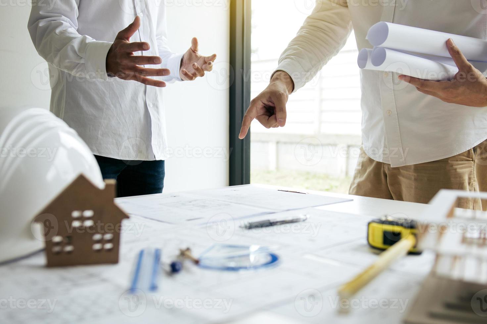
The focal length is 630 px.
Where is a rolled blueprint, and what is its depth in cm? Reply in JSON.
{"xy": [404, 64], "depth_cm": 127.4}
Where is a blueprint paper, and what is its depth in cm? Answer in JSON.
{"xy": [267, 198], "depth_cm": 143.3}
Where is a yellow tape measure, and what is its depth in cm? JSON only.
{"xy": [390, 232], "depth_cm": 96.9}
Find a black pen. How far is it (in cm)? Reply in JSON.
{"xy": [274, 222], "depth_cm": 113.1}
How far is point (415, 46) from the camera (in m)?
1.280
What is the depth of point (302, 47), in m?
1.753
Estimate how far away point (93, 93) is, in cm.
177.4
